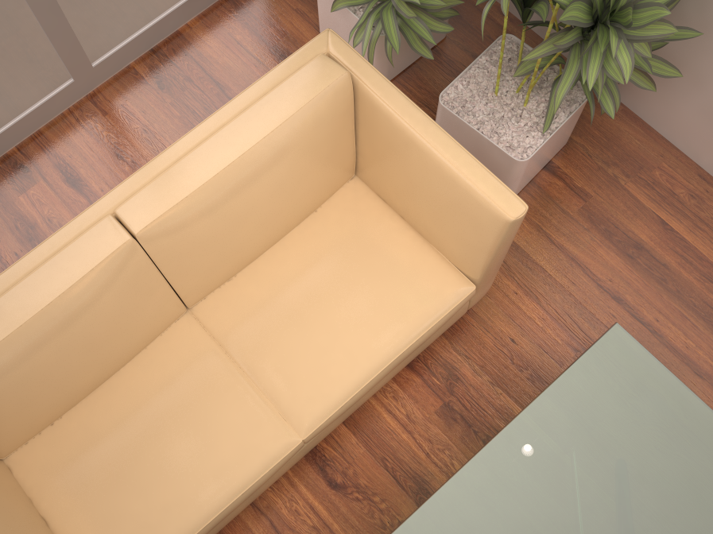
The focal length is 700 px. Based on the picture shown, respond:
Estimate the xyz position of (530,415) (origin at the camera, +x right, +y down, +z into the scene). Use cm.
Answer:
(50, 43, 200)

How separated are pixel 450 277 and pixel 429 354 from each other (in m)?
0.44

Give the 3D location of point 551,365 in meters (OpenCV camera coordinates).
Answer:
(0.73, 0.37, 2.64)

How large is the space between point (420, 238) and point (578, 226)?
0.82 m

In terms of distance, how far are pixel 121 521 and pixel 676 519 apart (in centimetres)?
159

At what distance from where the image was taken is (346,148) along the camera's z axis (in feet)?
7.73

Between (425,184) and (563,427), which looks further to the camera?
(425,184)

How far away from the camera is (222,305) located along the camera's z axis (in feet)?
7.60

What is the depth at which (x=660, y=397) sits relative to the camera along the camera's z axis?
202 centimetres

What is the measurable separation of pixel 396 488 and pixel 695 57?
189 cm

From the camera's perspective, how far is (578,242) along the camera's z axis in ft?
9.31

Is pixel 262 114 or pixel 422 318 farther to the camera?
pixel 422 318

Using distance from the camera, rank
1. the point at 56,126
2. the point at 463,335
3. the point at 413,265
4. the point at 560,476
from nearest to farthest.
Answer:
1. the point at 560,476
2. the point at 413,265
3. the point at 463,335
4. the point at 56,126

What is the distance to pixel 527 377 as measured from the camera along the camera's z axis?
2.62m

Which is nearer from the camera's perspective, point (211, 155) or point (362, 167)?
point (211, 155)

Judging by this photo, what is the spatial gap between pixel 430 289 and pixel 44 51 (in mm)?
1807

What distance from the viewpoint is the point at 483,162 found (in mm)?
2798

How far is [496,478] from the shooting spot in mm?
1934

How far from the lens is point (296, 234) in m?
2.41

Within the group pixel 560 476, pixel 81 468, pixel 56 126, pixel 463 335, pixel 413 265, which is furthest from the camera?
pixel 56 126

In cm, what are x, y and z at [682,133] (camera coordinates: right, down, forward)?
(131, -53, 293)

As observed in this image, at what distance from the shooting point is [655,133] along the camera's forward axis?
303 cm

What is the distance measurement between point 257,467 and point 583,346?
1.33m
